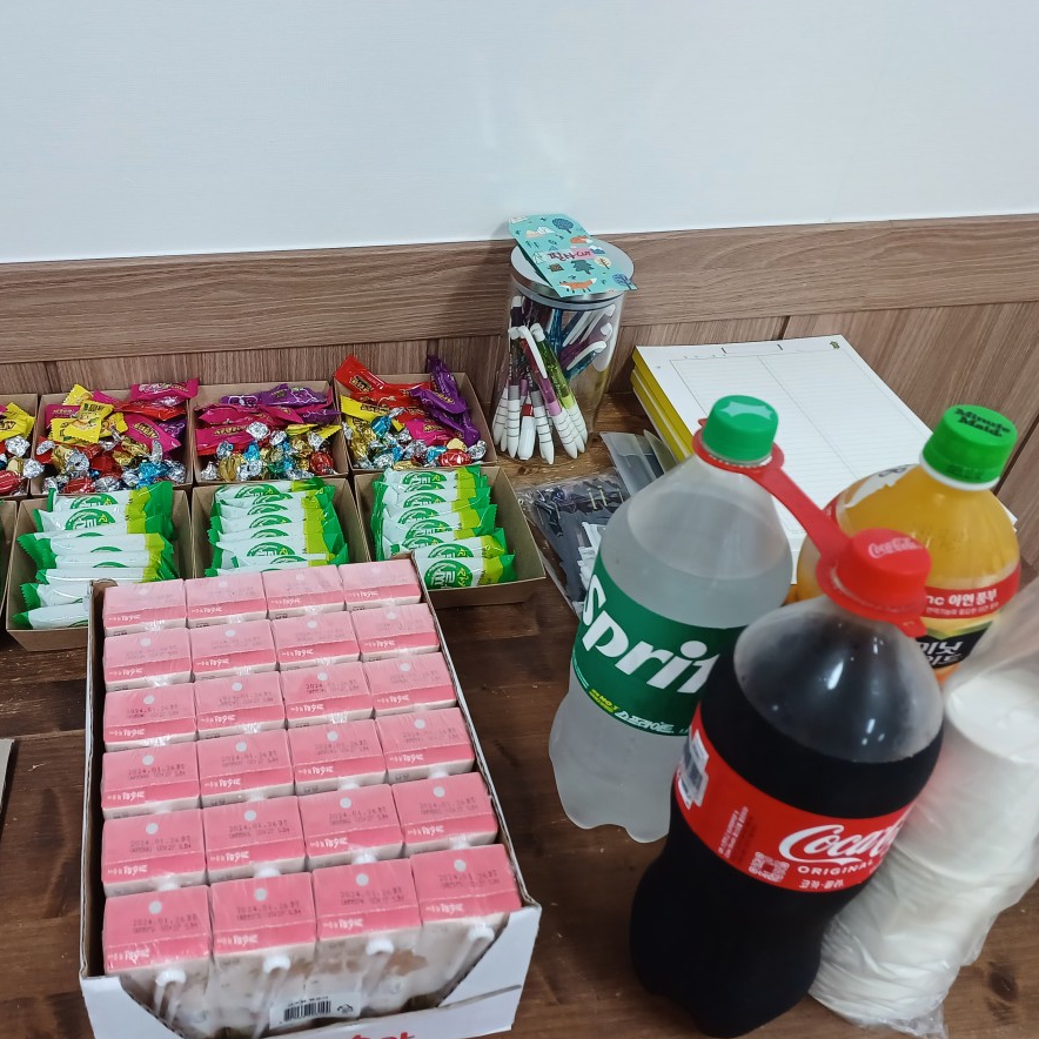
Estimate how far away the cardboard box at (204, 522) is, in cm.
78.8
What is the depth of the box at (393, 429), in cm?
91.7
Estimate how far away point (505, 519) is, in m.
0.795
